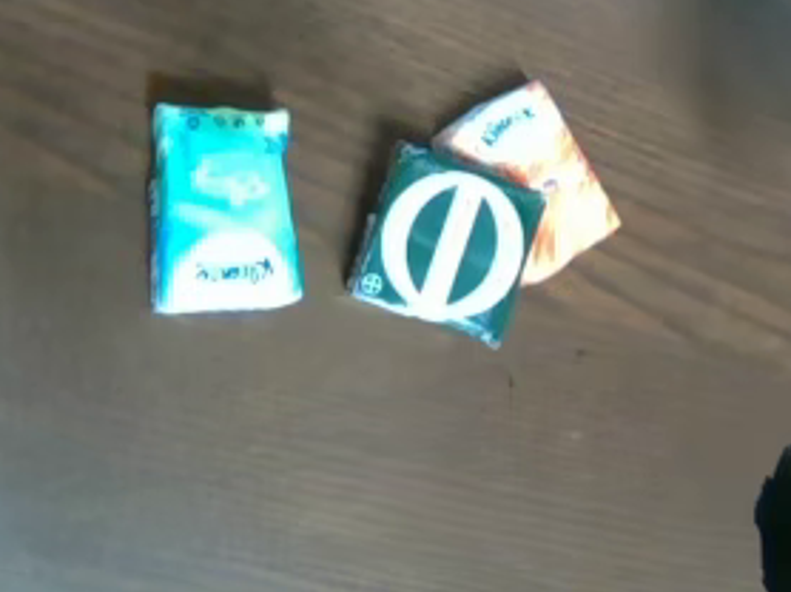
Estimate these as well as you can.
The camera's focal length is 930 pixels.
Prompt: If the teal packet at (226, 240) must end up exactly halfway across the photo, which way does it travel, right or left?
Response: Right.

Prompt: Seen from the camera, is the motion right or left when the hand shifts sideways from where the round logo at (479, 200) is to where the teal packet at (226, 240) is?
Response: Left.

